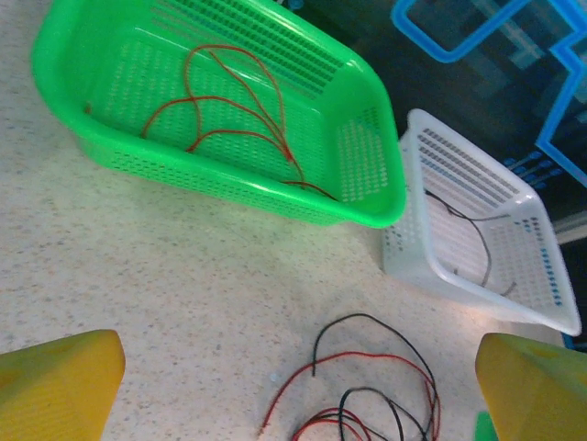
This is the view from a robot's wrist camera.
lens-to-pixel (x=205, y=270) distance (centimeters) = 35.3
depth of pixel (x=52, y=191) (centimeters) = 30.4
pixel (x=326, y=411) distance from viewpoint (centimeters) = 36.1
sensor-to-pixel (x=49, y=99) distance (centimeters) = 23.8
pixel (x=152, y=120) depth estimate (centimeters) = 37.9
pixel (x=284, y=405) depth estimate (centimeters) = 34.2
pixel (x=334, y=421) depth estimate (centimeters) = 35.7
